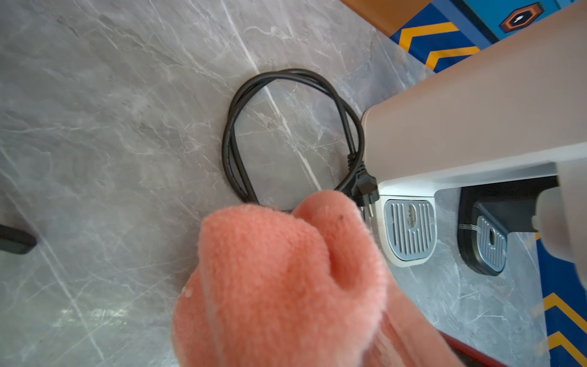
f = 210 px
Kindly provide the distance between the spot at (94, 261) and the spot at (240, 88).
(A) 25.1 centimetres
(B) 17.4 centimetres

B

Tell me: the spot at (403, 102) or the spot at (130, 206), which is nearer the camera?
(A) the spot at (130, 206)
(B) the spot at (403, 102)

A

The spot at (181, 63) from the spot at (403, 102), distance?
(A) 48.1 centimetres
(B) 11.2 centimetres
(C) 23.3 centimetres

C

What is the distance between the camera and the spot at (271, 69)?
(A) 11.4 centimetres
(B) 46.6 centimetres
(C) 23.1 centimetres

C

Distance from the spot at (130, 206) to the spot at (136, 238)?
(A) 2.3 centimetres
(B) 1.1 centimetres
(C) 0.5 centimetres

A

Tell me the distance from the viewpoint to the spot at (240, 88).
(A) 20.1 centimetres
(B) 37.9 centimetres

A

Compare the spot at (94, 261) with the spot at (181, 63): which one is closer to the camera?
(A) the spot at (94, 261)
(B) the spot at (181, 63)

A

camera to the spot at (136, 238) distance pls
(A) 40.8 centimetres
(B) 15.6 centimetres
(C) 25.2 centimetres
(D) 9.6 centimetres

B

